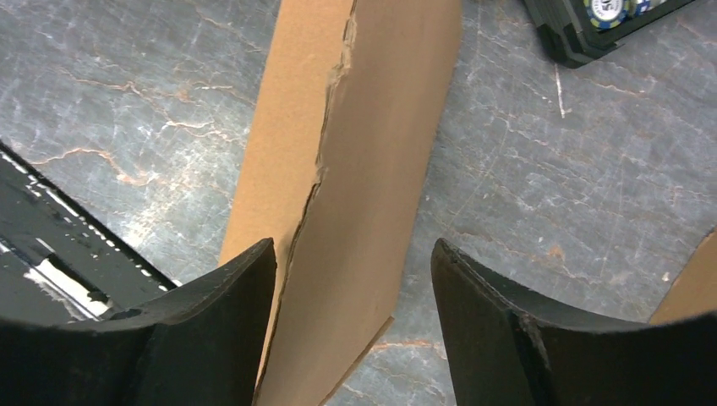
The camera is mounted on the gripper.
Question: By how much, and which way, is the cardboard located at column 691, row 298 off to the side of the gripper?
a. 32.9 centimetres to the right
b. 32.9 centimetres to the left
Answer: a.

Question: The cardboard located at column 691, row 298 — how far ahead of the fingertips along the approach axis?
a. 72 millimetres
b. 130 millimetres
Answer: a.

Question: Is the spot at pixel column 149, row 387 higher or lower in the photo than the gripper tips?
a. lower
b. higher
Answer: a.

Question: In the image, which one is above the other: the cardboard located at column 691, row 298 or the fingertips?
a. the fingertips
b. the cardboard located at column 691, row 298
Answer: a.

